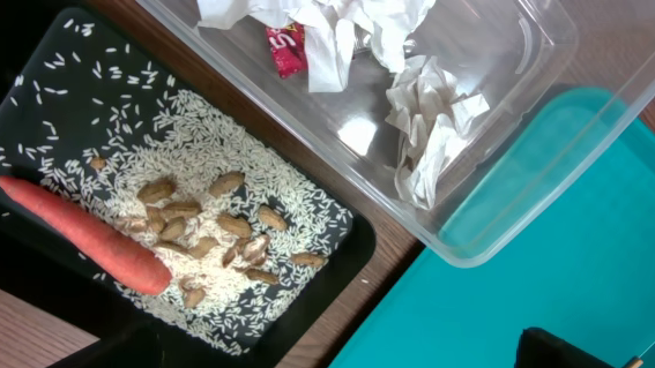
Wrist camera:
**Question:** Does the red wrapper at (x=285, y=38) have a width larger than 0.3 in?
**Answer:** Yes

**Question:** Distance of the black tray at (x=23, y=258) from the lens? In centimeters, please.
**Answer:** Roughly 27.1 cm.

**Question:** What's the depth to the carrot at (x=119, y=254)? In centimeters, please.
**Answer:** Approximately 26.8 cm.

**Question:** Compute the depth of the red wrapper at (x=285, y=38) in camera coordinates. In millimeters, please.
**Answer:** Close to 225 mm.

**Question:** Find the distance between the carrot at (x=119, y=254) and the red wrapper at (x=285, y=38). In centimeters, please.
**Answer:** Around 19.0 cm, point to point.

